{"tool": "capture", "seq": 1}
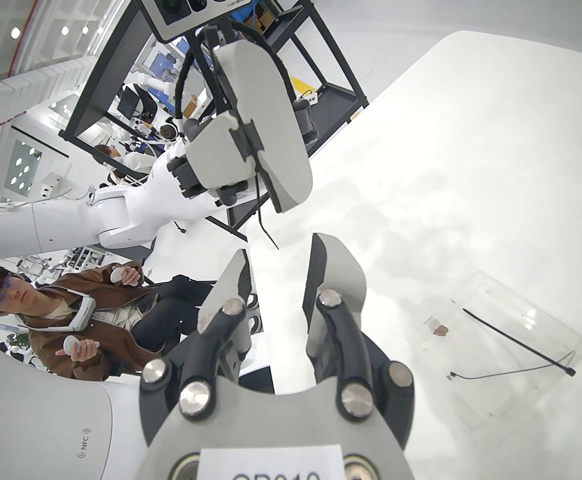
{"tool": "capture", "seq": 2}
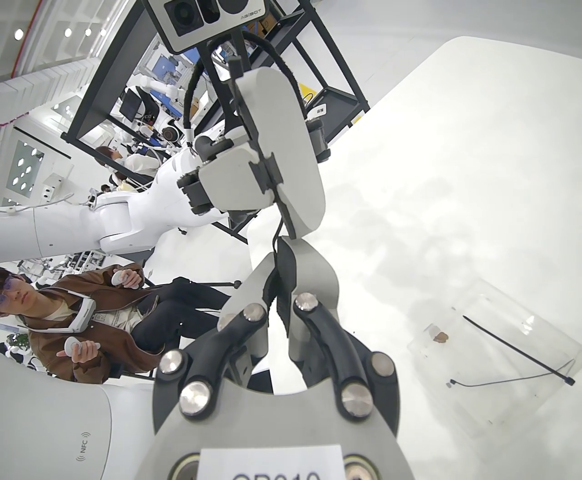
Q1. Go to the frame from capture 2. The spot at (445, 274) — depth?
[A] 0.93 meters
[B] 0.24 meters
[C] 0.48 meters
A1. B

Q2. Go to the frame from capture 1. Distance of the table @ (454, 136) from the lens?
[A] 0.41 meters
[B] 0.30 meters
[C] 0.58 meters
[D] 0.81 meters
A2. B

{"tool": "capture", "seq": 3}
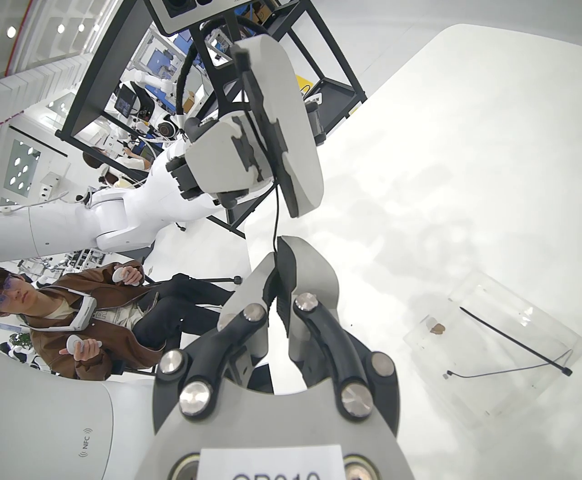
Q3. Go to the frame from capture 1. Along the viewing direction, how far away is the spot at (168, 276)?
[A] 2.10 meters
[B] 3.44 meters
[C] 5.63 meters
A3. A

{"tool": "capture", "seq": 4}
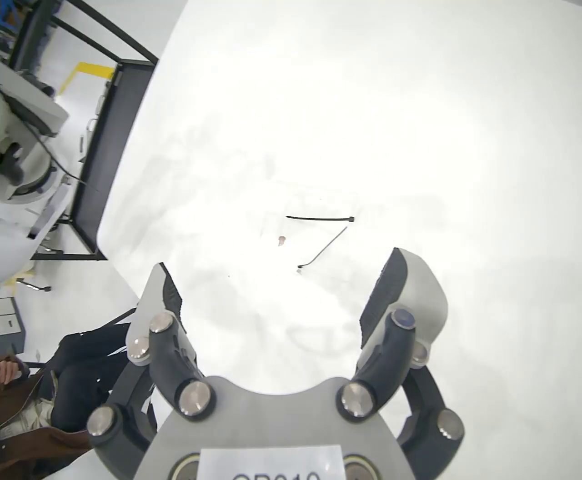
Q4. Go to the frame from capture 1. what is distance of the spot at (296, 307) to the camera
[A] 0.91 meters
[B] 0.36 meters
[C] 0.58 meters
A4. B

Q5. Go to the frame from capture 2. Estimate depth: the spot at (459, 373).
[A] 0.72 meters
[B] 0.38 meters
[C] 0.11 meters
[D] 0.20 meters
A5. D

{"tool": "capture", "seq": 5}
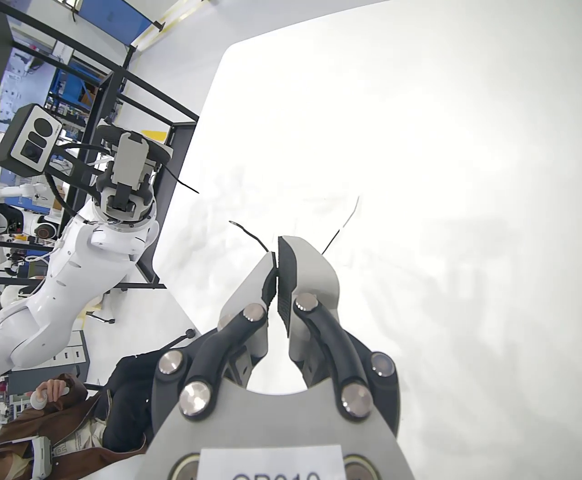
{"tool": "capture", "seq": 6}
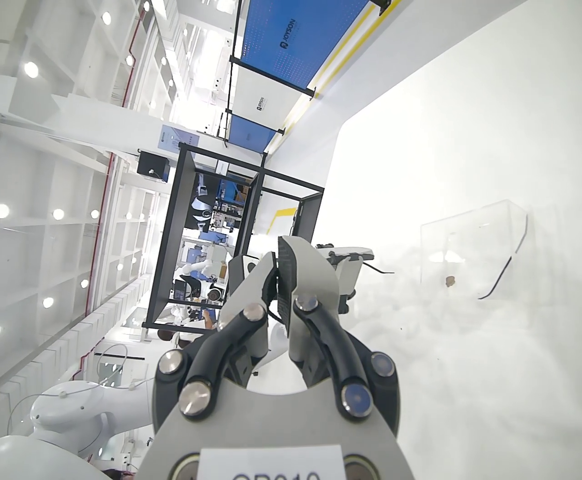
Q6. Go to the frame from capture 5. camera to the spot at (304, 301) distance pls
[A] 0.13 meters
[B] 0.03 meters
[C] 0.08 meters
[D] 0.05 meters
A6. C

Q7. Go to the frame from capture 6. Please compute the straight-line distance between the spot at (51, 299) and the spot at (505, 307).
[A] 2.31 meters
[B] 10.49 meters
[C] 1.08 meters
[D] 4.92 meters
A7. D

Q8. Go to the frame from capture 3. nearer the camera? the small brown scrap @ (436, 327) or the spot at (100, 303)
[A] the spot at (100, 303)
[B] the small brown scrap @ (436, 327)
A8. B

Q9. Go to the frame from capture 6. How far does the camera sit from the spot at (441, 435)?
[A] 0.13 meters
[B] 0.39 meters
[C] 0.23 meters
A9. C

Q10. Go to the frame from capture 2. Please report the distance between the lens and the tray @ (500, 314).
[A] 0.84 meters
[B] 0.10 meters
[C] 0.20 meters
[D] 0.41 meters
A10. C

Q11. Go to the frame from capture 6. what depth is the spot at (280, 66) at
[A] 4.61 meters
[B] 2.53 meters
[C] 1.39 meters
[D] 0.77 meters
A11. B

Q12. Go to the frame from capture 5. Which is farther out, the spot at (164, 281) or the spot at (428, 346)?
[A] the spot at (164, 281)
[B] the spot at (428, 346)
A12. A

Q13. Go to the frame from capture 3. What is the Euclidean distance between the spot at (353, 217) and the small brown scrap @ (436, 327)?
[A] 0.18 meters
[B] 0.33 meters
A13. A

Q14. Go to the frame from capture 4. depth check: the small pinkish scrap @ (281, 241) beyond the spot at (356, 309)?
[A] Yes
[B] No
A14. A

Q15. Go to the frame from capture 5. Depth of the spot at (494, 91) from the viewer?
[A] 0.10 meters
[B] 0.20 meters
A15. B

